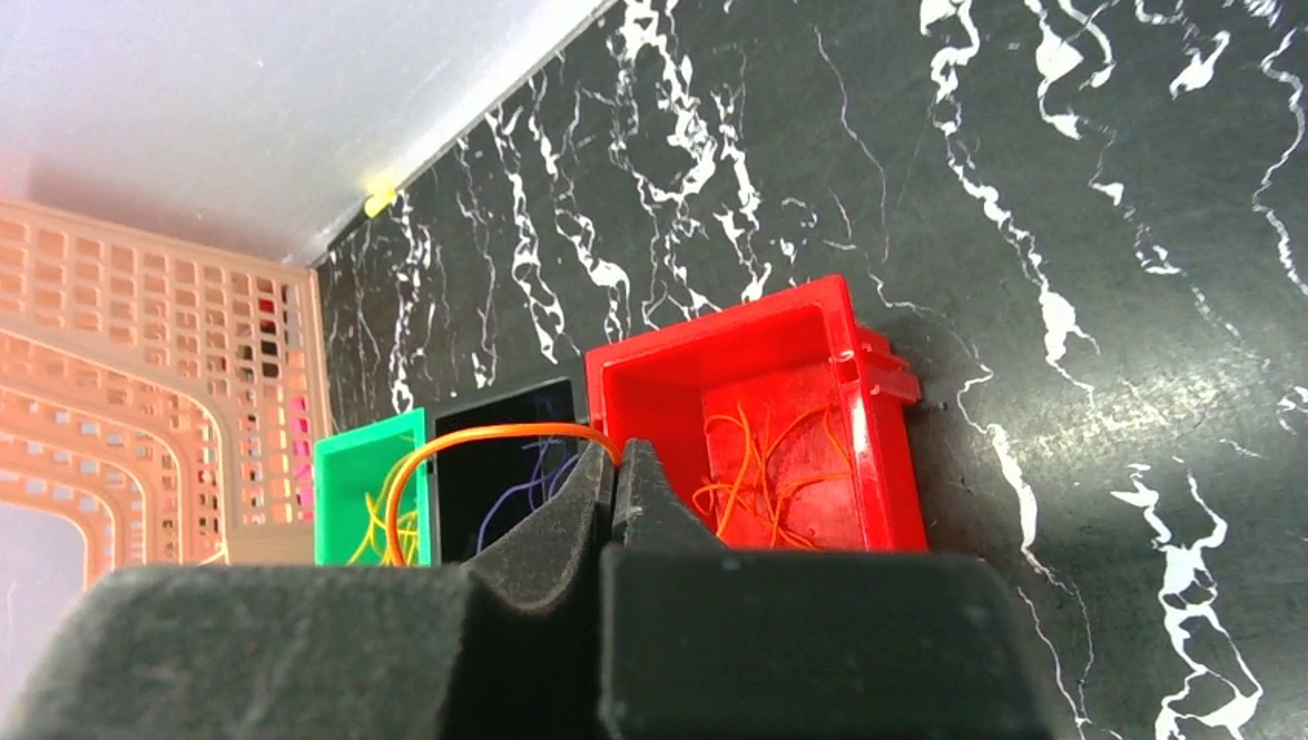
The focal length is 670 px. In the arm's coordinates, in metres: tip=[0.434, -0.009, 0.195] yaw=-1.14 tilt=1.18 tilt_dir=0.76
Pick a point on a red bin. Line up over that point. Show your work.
Red bin: at (879, 447)
Spot straight below the gripper: (890, 476)
Offset right in the picture ≈ 0.022 m
Offset up in the picture ≈ 0.007 m
Picture right, in the arm's axes = (cos(yaw), sin(yaw)) = (cos(-1.14), sin(-1.14)) = (0.418, -0.909)
Picture up, in the arm's axes = (-sin(yaw), cos(yaw)) = (0.909, 0.418)
Move = offset right × picture right + offset up × picture up = 0.022 × (0.418, -0.909) + 0.007 × (0.909, 0.418) = (0.016, -0.017) m
Goal = tip + move = (0.434, -0.009) + (0.016, -0.017) = (0.450, -0.026) m
Length of the move = √(0.016² + (-0.017)²) = 0.023 m
Lined up already (within 0.02 m)? 0.023 ≥ 0.02, so no
